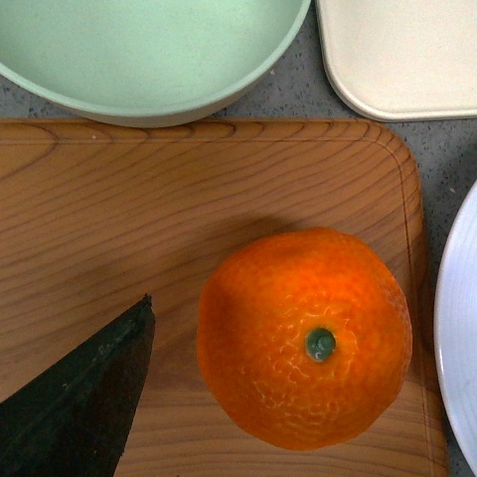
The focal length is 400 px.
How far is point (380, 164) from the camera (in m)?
0.197
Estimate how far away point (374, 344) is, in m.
0.114
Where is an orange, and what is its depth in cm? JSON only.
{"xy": [304, 330], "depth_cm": 11.1}
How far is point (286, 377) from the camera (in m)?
0.108
